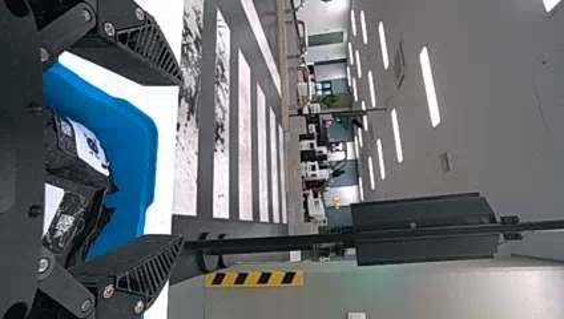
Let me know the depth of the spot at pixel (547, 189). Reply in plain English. 2.40 m.
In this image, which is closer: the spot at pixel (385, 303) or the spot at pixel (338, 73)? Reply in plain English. The spot at pixel (385, 303) is the nearer one.
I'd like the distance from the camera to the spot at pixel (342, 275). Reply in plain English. 2.22 m from the camera.
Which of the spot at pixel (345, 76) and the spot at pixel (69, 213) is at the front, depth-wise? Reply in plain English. It looks like the spot at pixel (69, 213) is nearer.
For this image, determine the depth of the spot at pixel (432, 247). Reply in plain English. The depth is 1.49 m.
